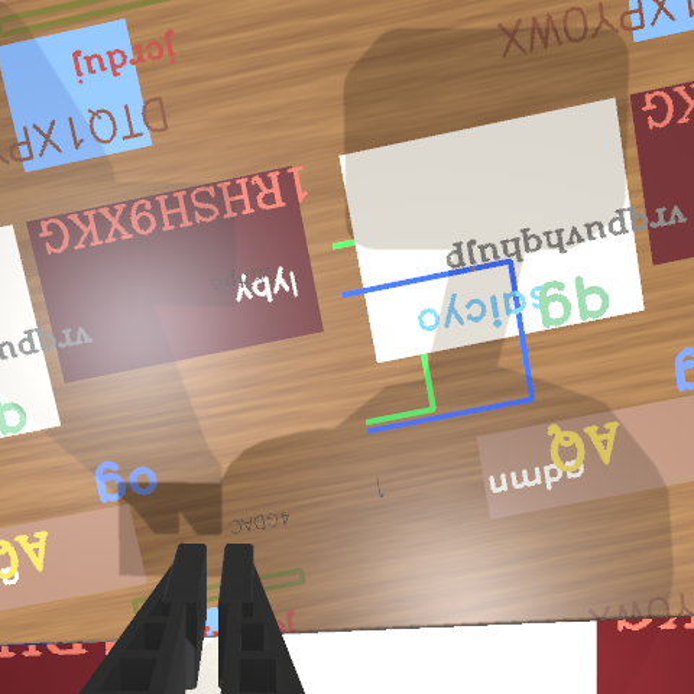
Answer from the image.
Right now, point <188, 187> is 10cm from the gripper tips.
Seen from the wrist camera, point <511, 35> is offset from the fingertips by 8cm to the right.
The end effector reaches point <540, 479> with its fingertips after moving 9cm to the right, 2cm up and 2cm forward.
